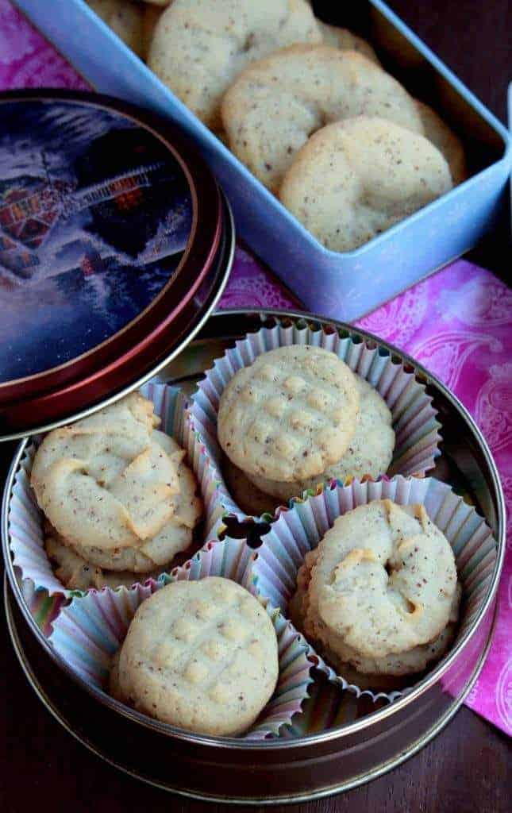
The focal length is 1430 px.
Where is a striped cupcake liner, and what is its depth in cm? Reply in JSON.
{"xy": [120, 606], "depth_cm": 42.1}
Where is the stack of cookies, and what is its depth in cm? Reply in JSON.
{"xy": [115, 497], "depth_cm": 42.0}
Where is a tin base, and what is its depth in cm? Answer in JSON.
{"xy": [109, 747], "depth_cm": 41.5}
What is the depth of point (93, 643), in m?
0.424
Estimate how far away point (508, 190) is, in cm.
49.8
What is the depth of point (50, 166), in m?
0.475
